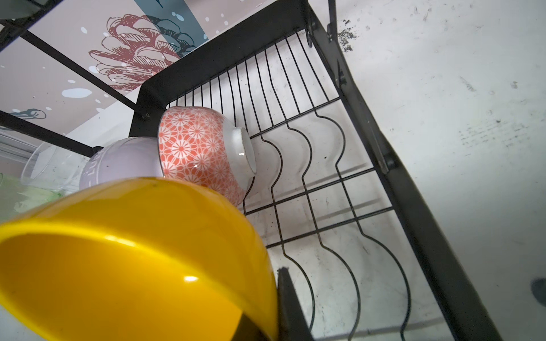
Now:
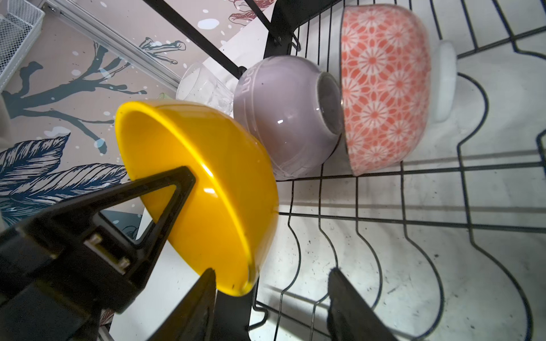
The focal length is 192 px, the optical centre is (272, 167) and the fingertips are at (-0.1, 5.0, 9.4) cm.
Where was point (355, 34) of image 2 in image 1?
[169, 131]
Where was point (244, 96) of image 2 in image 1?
[89, 178]
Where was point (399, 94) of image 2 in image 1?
[204, 168]
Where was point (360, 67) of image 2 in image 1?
[173, 153]
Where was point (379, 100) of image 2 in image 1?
[191, 174]
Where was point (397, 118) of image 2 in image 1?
[208, 183]
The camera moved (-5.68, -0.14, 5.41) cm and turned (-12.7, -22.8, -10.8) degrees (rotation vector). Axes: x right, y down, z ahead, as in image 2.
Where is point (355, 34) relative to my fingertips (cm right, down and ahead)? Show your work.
In image 1: (169, 131)
Lens distortion: small
With the camera's turn undone = (169, 131) rotated by (12.7, 22.8, 10.8) degrees = (261, 80)
Disparity in x = 261 - 355 = -94 px
Pixels from centre = 261 - 272 = -11 px
Depth = (focal length * move right - pixels from centre * move ahead) / disparity = (192 * (-5.68) - (-11) * 5.41) / (-94) = (-1090.56 - (-59.51)) / (-94) = -1031.05 / (-94) = 11.0 cm
Right of the camera: about 4.8 cm
Down from the camera: about -7.2 cm
From the fingertips = (right, down, depth) - fingertips = (4.8, -7.2, 11.0) - (-0.1, 5.0, 9.4) = (4.9, -12.2, 1.6) cm
Between the fingers? no
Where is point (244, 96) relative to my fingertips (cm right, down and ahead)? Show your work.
In image 1: (89, 178)
Lens distortion: small
With the camera's turn undone = (89, 178) rotated by (12.7, 22.8, 10.8) degrees = (201, 116)
Disparity in x = 201 - 244 = -43 px
Pixels from centre = 201 - 272 = -71 px
Depth = (focal length * move right - pixels from centre * move ahead) / disparity = (192 * (-5.68) - (-71) * 5.41) / (-43) = (-1090.56 - (-384.11)) / (-43) = -706.45 / (-43) = 16.4 cm
Right of the camera: about -2.4 cm
Down from the camera: about -5.7 cm
From the fingertips = (right, down, depth) - fingertips = (-2.4, -5.7, 16.4) - (-0.1, 5.0, 9.4) = (-2.3, -10.7, 7.0) cm
Between the fingers? no
